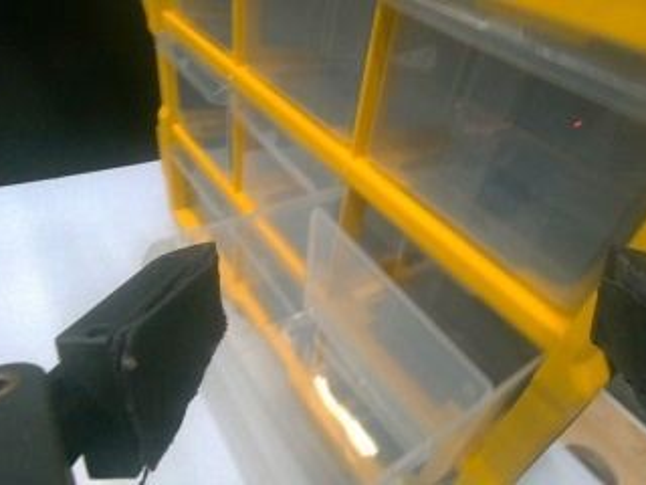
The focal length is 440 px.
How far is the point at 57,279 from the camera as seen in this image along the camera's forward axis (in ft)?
1.34

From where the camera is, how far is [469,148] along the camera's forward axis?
0.15 m

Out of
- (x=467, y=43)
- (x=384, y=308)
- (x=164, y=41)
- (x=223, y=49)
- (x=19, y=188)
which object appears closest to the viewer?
(x=467, y=43)

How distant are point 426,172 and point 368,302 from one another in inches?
2.44

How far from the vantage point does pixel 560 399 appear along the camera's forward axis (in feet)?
0.45

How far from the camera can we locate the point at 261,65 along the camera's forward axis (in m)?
0.26

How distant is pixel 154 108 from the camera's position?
538mm

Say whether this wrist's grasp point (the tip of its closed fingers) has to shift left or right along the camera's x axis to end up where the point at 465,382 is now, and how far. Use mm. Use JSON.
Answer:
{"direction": "right", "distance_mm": 32}

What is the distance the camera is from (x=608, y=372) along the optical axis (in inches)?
5.21

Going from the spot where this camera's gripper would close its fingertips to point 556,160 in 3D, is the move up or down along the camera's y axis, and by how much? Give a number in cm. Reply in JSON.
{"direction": "up", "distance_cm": 3.3}

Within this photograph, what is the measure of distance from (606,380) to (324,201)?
136mm

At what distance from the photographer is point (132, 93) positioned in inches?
20.38

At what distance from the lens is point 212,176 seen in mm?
358

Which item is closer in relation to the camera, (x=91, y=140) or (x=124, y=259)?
(x=124, y=259)

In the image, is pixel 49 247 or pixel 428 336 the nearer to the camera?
pixel 428 336

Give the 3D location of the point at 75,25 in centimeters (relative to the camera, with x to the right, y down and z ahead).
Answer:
(-24.2, -21.4, 45.3)

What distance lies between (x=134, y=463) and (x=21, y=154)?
53.9cm

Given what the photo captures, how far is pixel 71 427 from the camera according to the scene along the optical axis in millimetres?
69

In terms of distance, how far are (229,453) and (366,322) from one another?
0.17 m

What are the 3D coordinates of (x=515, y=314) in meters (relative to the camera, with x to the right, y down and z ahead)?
(0.068, 0.025, 0.149)

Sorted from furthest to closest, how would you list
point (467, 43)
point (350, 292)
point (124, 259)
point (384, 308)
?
point (124, 259) → point (350, 292) → point (384, 308) → point (467, 43)

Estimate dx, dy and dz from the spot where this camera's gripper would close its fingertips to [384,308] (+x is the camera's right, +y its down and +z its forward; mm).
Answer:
(7, 20, 74)

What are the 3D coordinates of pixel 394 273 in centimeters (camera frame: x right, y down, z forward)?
(3.6, 1.5, 21.4)

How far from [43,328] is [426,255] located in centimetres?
33.0

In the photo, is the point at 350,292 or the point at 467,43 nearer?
the point at 467,43

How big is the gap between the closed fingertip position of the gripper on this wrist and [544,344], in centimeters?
6.9

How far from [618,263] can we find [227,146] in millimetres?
295
